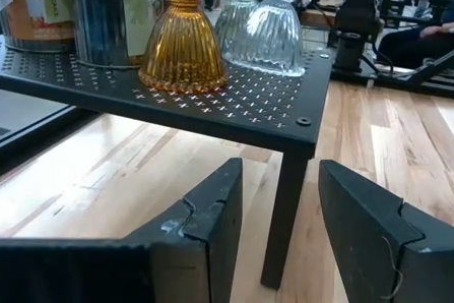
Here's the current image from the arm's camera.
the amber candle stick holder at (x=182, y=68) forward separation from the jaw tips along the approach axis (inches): 5.3
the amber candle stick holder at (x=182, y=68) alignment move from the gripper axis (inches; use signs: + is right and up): (-2.4, +0.5)
